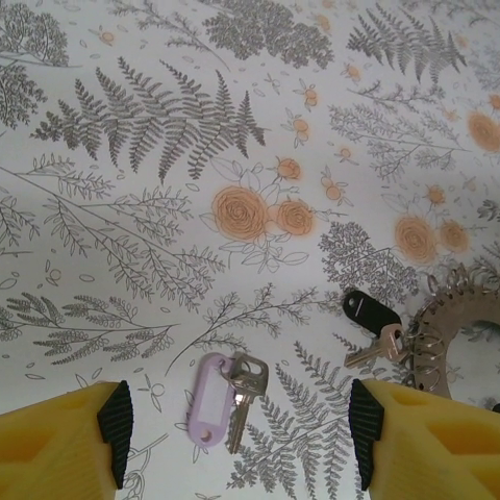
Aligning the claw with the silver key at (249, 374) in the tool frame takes 0.7 cm right and 9.7 cm down.
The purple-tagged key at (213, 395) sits 14.1 cm from the gripper's fingertips.
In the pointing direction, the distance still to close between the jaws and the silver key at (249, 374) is 11.2 cm.
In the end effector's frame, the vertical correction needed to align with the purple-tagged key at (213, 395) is 10.0 cm down.
